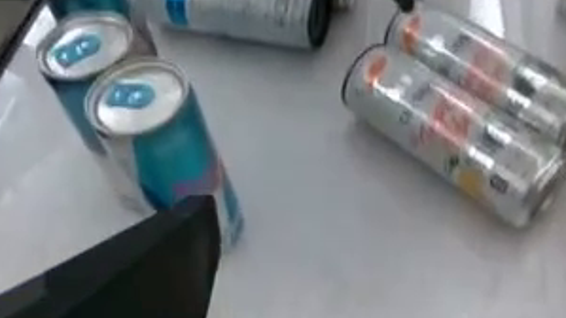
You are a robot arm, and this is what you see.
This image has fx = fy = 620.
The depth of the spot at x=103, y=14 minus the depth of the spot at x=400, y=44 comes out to -8 cm.
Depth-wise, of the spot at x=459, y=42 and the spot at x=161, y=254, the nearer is the spot at x=161, y=254.
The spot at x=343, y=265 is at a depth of 39 cm.
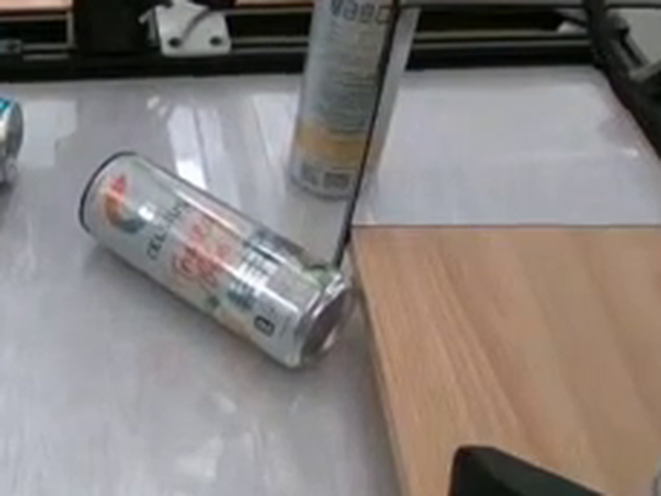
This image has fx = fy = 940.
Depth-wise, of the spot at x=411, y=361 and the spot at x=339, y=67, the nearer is the spot at x=411, y=361.
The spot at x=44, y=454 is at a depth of 45 cm.
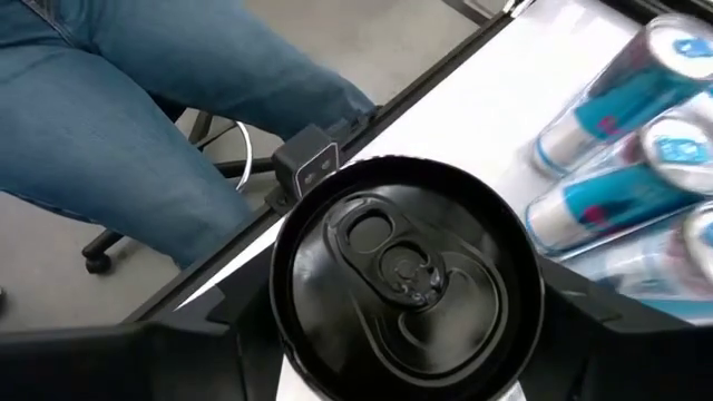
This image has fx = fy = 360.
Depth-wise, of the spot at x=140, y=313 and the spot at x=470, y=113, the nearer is the spot at x=140, y=313.
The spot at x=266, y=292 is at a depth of 8 cm.
